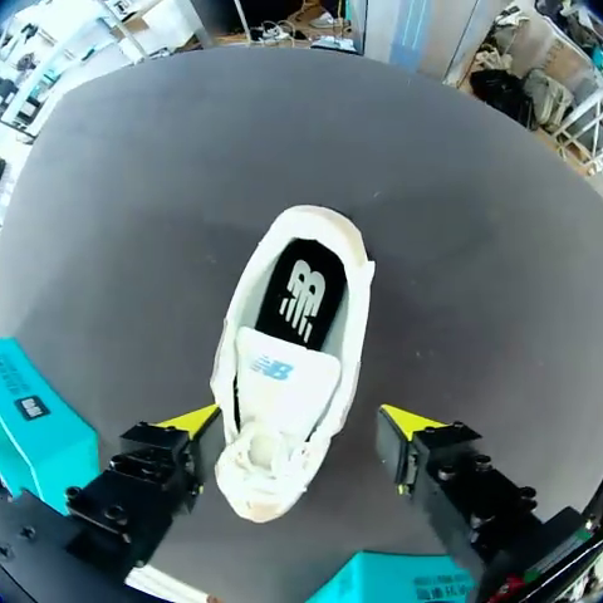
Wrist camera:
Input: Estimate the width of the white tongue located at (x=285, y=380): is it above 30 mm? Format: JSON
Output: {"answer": true}
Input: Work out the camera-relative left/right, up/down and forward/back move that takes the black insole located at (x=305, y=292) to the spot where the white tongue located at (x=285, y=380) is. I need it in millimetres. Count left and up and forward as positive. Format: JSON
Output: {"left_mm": 13, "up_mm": -55, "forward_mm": -52}
